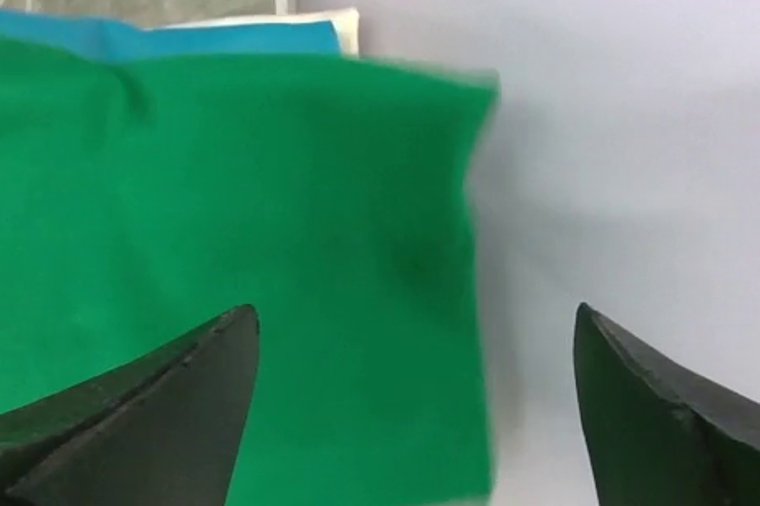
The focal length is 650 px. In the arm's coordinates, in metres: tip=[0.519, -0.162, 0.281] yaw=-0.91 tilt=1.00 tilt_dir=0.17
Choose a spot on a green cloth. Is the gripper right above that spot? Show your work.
Green cloth: pixel (91, 207)
Spot straight below the gripper: (234, 278)
Offset right in the image ≈ -0.048 m
Offset up in the image ≈ 0.028 m
Image right, in the arm's axes = (cos(yaw), sin(yaw)) = (cos(-0.91), sin(-0.91)) = (0.614, -0.790)
Image up, in the arm's axes = (-sin(yaw), cos(yaw)) = (0.790, 0.614)
Move = offset right × image right + offset up × image up = -0.048 × (0.614, -0.790) + 0.028 × (0.790, 0.614) = (-0.007, 0.055) m
New position = tip + move = (0.519, -0.162) + (-0.007, 0.055) = (0.512, -0.107) m
Length of the move = √((-0.007)² + 0.055²) = 0.055 m
Lined up (within 0.02 m)? 0.055 ≥ 0.02, so no
